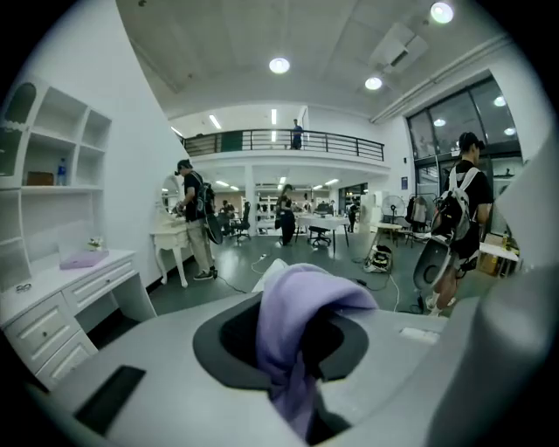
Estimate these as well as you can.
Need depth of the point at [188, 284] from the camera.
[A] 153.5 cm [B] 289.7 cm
A
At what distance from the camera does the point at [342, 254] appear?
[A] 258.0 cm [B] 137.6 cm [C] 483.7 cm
A
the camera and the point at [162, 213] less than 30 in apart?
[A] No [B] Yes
A
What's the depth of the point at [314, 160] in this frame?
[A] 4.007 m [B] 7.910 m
A
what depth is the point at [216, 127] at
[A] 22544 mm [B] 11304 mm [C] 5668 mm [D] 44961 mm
C
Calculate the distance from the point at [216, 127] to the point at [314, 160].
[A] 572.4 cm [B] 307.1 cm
A
